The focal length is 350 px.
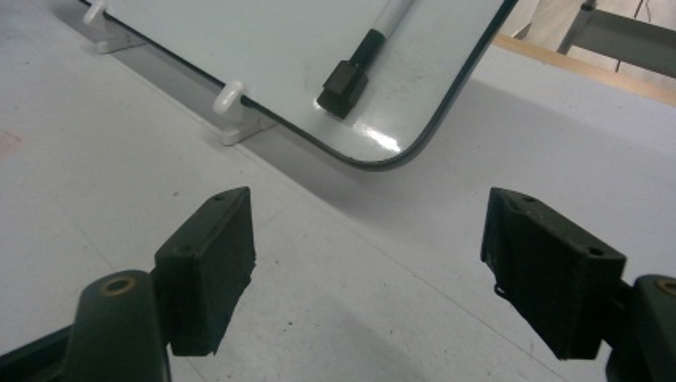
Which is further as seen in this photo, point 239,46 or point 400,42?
point 239,46

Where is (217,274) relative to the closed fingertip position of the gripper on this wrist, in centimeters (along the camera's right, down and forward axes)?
(-3.5, 1.2, -3.8)

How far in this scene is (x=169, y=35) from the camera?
0.241 meters

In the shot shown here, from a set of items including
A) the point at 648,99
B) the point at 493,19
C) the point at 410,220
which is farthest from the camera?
the point at 648,99

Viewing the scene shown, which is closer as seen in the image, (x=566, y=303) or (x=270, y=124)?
(x=566, y=303)

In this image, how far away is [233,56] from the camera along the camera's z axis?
0.214 m

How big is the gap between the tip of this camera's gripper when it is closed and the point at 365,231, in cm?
7.5

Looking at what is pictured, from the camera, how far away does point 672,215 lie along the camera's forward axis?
0.213 metres

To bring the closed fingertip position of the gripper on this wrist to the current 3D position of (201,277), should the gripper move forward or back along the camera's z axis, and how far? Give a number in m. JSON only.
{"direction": "back", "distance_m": 0.045}

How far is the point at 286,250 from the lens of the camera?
0.173 m

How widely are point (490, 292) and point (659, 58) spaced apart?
178.0 cm

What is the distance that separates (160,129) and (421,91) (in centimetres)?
17.0

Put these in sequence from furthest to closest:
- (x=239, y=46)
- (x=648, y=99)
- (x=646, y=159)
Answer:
(x=648, y=99) > (x=646, y=159) > (x=239, y=46)

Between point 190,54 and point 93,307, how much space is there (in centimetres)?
21.1

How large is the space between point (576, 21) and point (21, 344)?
1.939 m

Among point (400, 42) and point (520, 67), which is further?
point (520, 67)

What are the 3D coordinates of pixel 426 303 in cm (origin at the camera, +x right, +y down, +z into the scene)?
(4.1, 5.2, 15.9)

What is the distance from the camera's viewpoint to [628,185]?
22.9cm

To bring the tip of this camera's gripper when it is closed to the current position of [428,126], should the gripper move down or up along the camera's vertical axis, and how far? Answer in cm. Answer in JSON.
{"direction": "up", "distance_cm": 3.7}

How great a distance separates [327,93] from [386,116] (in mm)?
32

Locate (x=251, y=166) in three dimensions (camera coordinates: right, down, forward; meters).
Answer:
(-0.053, -0.015, 0.211)

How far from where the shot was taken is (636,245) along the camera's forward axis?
193mm

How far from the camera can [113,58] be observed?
0.287 metres

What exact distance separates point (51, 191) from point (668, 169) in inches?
15.46

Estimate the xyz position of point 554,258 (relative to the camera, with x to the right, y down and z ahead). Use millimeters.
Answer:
(46, 15, 74)

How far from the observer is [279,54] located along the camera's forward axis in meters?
0.201

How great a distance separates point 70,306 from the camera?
5.70 inches
